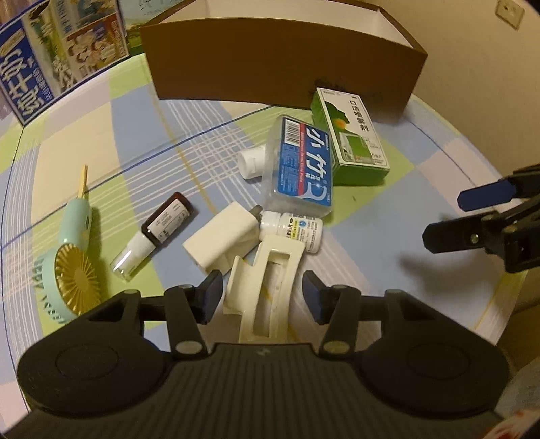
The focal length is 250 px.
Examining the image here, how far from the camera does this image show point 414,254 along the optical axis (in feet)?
0.657

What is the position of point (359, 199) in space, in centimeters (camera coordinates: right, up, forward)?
(9.2, 1.5, 23.1)

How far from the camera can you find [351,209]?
0.225 m

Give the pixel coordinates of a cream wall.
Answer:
(473, 68)

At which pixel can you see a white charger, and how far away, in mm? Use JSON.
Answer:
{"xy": [219, 241], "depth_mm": 164}

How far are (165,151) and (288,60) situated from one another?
172 millimetres

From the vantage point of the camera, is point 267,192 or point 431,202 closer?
point 267,192

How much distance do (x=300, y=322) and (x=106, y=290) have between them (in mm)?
164

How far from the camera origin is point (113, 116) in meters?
0.299

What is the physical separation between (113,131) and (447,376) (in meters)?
0.380

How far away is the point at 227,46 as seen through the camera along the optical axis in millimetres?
236

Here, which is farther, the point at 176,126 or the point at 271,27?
the point at 176,126

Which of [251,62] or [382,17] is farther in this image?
[382,17]

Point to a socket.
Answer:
(509, 13)

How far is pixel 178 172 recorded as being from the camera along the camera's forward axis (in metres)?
0.248

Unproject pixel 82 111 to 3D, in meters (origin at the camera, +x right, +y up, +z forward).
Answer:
(-0.300, 0.171, 0.313)

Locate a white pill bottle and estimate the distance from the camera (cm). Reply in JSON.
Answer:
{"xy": [297, 230], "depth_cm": 18.5}

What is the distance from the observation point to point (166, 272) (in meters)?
0.193

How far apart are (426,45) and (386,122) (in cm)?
58.3

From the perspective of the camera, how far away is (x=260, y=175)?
0.234 metres

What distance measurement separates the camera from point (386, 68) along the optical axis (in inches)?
8.79
